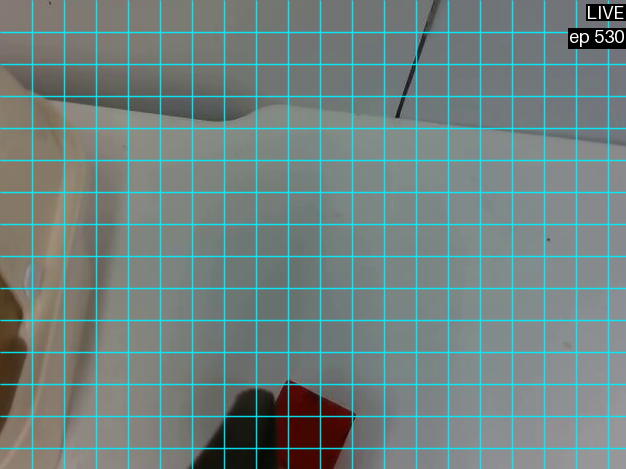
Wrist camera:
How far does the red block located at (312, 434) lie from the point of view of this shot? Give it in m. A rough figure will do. 0.40
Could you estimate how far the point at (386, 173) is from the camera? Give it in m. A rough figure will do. 0.57
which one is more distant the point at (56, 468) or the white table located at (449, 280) white table located at (449, 280)
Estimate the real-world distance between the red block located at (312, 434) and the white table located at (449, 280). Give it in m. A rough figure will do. 0.18
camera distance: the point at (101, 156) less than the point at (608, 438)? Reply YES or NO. NO.
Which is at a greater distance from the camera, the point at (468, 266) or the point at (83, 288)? point at (468, 266)
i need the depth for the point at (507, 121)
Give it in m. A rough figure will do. 0.60
